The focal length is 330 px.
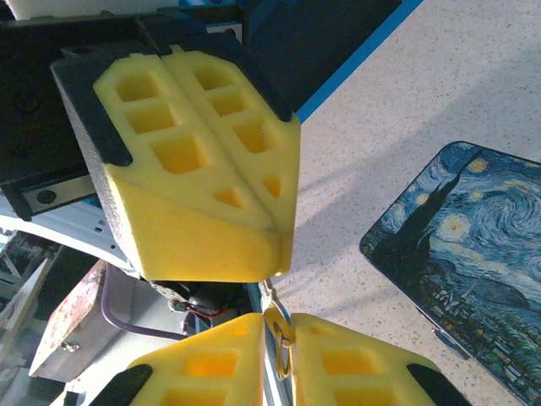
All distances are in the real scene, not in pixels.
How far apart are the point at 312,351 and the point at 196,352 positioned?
25mm

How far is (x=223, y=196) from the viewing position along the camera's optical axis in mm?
71

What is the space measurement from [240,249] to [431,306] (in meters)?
0.200

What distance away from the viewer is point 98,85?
0.078 meters

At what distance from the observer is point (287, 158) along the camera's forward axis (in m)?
0.080

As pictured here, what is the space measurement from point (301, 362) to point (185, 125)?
0.188ft

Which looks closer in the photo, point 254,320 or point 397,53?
point 254,320

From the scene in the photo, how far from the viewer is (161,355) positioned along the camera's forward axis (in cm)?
6.8

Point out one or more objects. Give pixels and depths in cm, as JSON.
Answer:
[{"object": "key", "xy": [283, 342], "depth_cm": 8.2}, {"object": "box", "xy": [473, 244], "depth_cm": 22.5}]

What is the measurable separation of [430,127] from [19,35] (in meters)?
0.425

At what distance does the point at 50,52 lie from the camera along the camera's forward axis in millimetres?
91

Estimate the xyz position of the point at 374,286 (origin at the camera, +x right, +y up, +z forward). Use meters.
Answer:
(0.108, -0.085, 0.350)

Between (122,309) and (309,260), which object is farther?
(122,309)

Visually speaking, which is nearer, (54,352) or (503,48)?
(503,48)

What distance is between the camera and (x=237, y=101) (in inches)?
3.51

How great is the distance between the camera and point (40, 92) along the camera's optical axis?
0.313ft

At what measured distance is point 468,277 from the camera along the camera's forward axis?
0.216 meters

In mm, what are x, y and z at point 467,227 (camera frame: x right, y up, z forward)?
(140, -15, 234)
